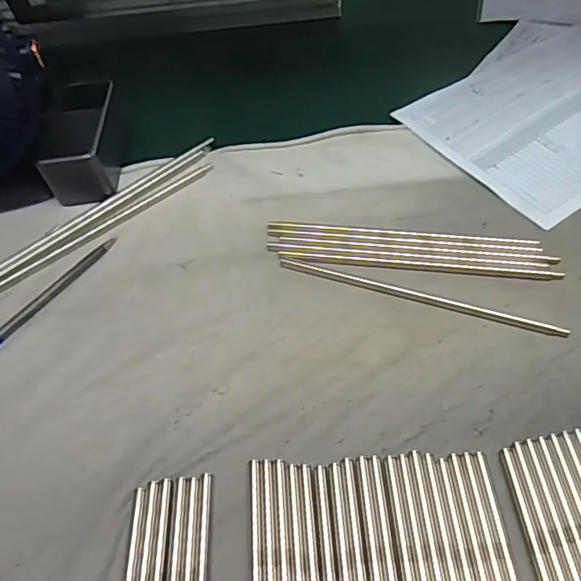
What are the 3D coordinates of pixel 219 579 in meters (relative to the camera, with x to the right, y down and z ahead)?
(-0.039, 0.163, 0.282)

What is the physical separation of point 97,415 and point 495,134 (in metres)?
0.43

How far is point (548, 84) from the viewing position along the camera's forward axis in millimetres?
516

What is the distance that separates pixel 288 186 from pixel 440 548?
333mm

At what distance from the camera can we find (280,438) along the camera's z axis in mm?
327

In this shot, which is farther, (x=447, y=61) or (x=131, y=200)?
(x=447, y=61)

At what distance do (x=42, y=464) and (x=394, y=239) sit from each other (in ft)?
1.00

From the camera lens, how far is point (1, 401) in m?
0.39

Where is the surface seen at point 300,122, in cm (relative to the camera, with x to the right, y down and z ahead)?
(1.4, -18.0, 55.5)

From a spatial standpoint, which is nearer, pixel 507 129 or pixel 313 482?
pixel 313 482

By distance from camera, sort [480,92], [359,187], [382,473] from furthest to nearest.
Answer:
[480,92] → [359,187] → [382,473]

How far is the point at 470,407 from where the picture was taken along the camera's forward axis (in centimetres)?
31.6

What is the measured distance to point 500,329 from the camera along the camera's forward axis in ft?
1.15

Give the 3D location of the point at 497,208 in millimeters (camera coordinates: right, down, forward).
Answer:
(182, -72, 425)

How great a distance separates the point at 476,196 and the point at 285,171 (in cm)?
18.2

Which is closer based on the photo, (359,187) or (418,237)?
(418,237)

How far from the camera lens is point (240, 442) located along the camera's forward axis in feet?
1.08

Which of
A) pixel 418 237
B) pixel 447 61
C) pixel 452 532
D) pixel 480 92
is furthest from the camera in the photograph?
pixel 447 61

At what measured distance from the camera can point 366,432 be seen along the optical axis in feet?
1.05

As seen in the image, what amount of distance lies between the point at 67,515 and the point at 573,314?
0.37 m

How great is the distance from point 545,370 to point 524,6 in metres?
0.54

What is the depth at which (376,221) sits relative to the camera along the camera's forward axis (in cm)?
43.9

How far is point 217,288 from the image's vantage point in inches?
16.46
